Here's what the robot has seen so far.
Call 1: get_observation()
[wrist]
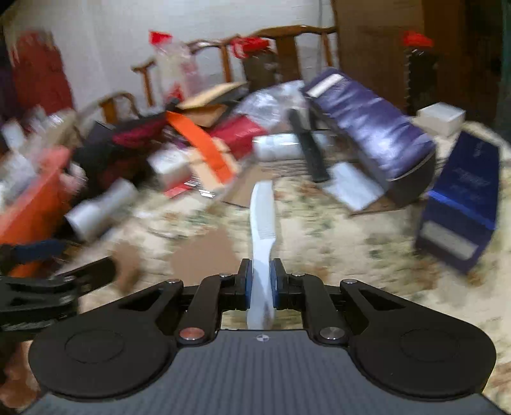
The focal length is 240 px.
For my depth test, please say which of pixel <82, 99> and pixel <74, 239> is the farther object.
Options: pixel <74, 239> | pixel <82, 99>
pixel <82, 99>
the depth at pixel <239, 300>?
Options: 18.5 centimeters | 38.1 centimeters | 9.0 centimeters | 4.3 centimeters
9.0 centimeters
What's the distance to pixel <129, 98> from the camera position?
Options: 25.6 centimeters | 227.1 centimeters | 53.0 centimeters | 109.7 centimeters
109.7 centimeters
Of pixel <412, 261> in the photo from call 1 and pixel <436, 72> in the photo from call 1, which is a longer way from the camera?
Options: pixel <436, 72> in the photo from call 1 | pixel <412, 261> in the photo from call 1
pixel <436, 72> in the photo from call 1
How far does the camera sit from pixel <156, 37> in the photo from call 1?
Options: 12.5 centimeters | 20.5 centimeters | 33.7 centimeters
33.7 centimeters
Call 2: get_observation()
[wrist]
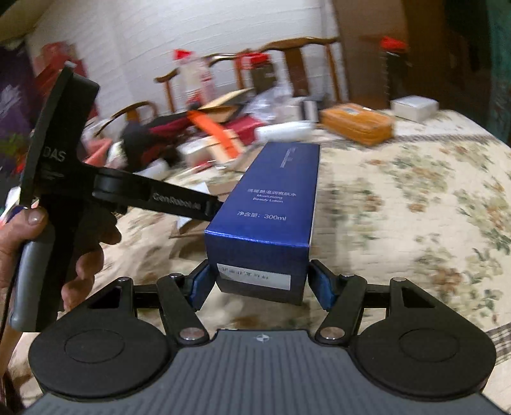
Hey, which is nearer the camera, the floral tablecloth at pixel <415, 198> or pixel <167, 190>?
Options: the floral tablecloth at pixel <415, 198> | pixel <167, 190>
pixel <167, 190>
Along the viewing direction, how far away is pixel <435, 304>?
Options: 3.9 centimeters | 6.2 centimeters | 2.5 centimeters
6.2 centimeters
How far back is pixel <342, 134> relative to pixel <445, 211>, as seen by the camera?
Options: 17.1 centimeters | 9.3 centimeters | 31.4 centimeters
17.1 centimeters
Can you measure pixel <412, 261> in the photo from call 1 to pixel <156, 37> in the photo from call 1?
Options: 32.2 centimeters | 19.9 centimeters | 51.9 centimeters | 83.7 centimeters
51.9 centimeters
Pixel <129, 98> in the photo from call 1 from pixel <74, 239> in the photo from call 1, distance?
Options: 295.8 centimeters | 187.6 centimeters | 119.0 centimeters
119.0 centimeters
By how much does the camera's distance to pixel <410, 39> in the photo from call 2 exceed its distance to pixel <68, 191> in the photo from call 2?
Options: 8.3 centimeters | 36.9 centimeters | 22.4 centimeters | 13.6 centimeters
36.9 centimeters
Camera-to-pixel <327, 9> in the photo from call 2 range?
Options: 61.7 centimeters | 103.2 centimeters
103.2 centimeters
